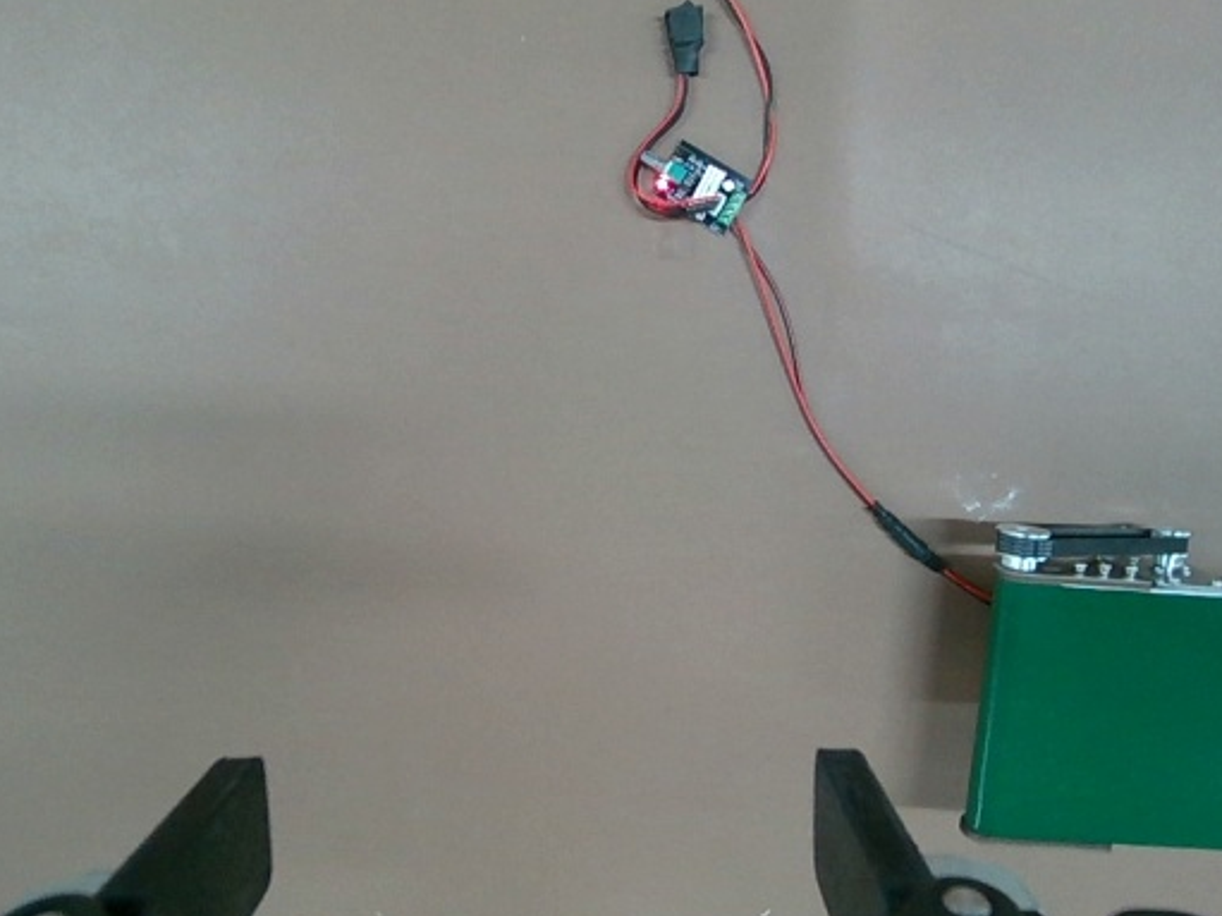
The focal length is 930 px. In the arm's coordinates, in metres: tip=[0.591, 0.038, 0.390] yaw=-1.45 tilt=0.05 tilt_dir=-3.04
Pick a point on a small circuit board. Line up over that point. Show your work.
Small circuit board: at (689, 175)
Going straight down, the gripper lands at: (589, 436)
Offset right in the image: about 0.061 m
Offset up in the image: about 0.151 m
Image right, in the arm's axes = (cos(yaw), sin(yaw)) = (cos(-1.45), sin(-1.45)) = (0.121, -0.993)
Image up, in the arm's axes = (-sin(yaw), cos(yaw)) = (0.993, 0.121)
Move = offset right * image right + offset up * image up = 0.061 * (0.121, -0.993) + 0.151 * (0.993, 0.121) = (0.157, -0.042) m
New position = tip + move = (0.591, 0.038) + (0.157, -0.042) = (0.748, -0.004) m
Length of the move = sqrt(0.157^2 + (-0.042)^2) = 0.163 m
Lined up to begin with (within 0.02 m)? 0.163 >= 0.02, so no
